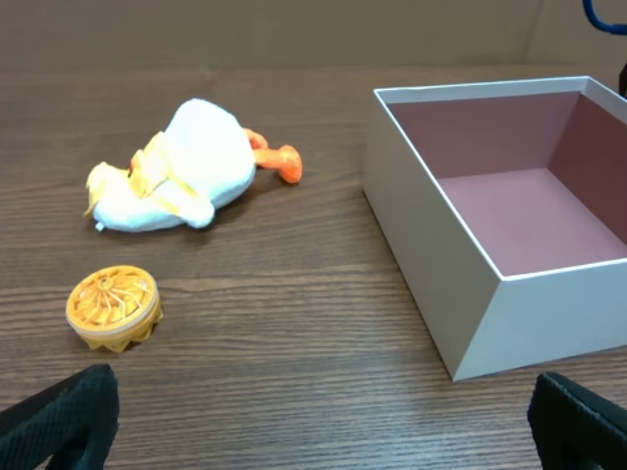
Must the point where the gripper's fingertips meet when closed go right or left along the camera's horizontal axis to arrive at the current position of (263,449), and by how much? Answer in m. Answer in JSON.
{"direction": "left", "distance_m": 0.028}

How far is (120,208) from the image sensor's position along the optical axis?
30.6 centimetres

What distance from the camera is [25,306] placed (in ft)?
0.92

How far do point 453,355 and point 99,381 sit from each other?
197 millimetres

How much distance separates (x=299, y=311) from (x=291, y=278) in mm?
29

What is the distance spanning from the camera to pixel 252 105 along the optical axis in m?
0.49

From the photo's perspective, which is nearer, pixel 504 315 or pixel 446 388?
pixel 504 315

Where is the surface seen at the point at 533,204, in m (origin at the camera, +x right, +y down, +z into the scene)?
(0.191, -0.027, 0.361)

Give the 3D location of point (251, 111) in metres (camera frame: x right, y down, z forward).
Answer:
(-0.069, -0.139, 0.480)

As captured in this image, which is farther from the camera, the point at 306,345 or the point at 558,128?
the point at 558,128

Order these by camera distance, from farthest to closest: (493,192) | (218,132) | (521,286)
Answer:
(493,192)
(218,132)
(521,286)

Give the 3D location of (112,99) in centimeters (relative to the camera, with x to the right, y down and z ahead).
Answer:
(-23.2, -15.7, 49.8)

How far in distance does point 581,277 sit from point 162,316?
24.0cm

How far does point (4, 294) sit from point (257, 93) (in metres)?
0.34

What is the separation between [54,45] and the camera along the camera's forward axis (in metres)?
0.53

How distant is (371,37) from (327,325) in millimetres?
436

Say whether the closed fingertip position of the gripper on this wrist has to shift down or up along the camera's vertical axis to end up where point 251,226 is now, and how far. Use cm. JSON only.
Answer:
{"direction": "up", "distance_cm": 4.1}

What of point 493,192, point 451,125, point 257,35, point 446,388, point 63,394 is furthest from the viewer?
point 257,35

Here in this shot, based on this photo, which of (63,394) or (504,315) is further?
(504,315)

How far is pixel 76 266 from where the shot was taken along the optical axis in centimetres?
30.7

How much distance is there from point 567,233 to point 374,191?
160 mm

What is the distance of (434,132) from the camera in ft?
1.14

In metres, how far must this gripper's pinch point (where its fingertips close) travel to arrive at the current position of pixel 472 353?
0.16

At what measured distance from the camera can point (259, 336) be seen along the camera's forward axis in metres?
0.27

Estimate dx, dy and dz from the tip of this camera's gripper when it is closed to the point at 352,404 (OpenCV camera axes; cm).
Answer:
(1.9, 6.0, 13.9)

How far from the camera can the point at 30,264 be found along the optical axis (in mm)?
308

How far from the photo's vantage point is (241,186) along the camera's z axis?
327 millimetres
